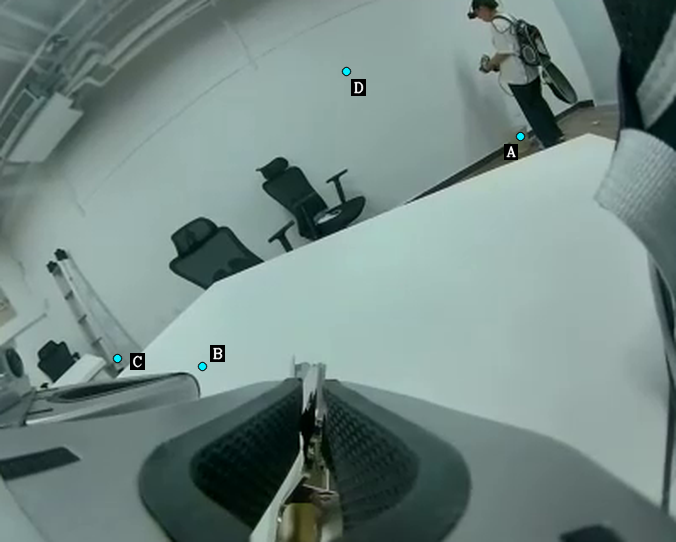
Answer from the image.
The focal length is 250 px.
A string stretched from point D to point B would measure 271 cm.
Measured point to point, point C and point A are 537 cm apart.
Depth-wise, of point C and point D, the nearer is point D.
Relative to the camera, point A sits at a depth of 234 cm.
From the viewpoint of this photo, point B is 34 cm away.
